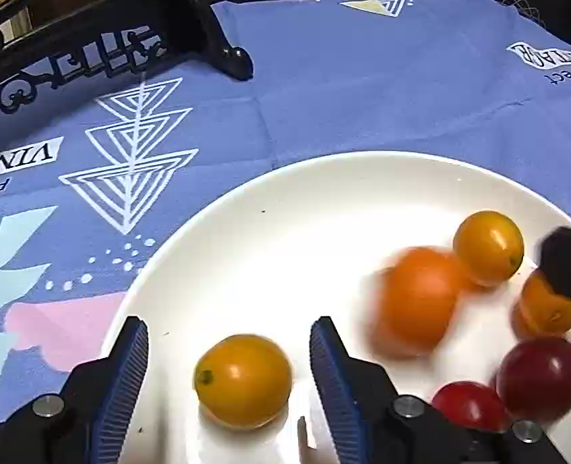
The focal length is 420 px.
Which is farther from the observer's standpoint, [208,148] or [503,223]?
[208,148]

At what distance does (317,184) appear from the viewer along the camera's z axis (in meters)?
0.215

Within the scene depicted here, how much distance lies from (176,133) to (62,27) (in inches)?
5.50

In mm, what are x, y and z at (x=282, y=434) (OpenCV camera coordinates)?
(1, 82, 155)

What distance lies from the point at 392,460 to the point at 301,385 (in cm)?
10.6

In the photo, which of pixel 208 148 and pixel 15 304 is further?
pixel 208 148

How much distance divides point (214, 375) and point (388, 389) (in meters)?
0.068

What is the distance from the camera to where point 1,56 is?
0.251m

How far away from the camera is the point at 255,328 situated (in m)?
0.184

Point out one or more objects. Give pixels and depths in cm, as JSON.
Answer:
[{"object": "white plate", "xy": [234, 220], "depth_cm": 19.9}, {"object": "yellow-orange fruit", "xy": [244, 379], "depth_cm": 13.2}]

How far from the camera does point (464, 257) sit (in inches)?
7.22

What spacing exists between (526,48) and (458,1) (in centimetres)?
17.8

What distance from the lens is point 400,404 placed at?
0.078m

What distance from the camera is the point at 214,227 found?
19.3cm

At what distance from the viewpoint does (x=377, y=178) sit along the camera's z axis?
0.219 meters

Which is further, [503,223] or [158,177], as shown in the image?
[158,177]

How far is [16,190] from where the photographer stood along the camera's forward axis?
26.7 cm

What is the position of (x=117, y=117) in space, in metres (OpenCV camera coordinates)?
(-0.142, -0.099, 0.325)
